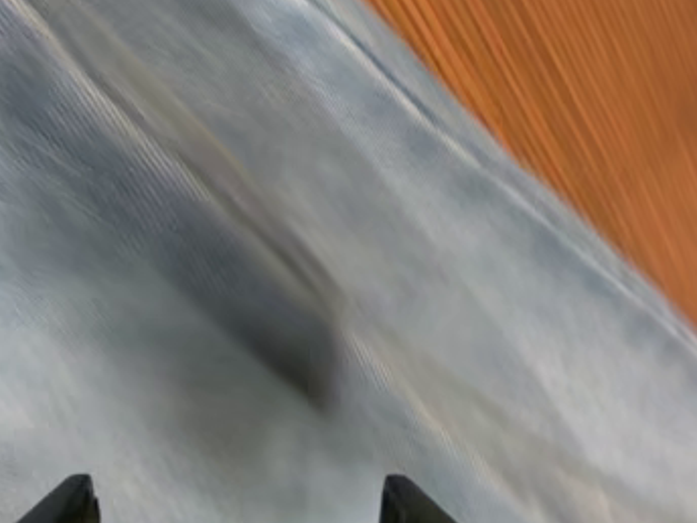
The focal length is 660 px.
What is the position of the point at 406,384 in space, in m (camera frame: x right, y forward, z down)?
(0.015, 0.186, 0.034)

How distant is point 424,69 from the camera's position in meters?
0.164

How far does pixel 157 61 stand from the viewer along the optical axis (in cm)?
13.2

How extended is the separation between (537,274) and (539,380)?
35mm

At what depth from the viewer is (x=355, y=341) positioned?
0.174 m

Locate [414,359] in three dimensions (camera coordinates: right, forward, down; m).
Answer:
(0.017, 0.185, 0.027)

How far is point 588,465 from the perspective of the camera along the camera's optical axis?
0.760 ft

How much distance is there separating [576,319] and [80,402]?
146mm

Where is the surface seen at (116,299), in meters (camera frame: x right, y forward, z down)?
(-0.052, 0.140, 0.008)

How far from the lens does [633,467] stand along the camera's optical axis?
0.797ft

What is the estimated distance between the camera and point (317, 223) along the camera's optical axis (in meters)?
0.160

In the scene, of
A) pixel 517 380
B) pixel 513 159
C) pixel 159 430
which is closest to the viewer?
pixel 159 430

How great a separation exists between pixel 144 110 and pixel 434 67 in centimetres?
7.2

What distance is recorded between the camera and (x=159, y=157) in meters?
0.137

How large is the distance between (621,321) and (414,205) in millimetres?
89

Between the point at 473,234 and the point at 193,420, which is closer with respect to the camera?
the point at 193,420

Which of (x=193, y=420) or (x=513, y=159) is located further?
(x=513, y=159)

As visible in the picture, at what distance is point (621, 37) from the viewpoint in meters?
0.190

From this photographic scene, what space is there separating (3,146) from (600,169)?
158 mm

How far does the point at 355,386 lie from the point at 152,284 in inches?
2.50

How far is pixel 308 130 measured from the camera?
0.153 m

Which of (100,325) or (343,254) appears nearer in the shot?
(100,325)

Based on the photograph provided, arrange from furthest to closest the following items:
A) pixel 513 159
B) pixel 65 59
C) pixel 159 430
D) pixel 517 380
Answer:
pixel 517 380, pixel 513 159, pixel 159 430, pixel 65 59
